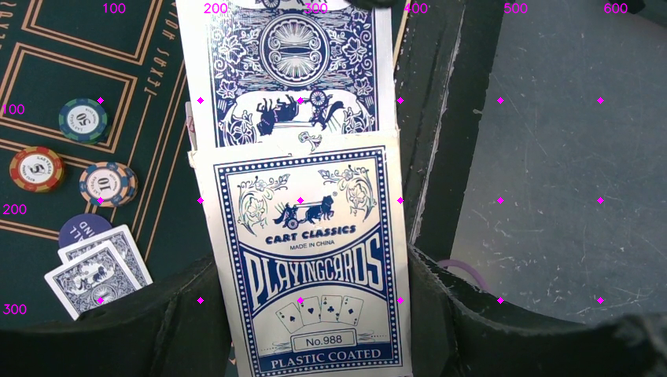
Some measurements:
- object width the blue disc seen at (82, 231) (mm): 24
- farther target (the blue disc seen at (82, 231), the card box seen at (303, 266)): blue disc
